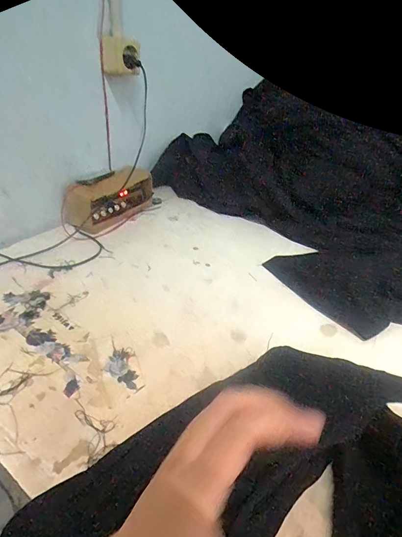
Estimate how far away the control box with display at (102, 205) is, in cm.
71.0
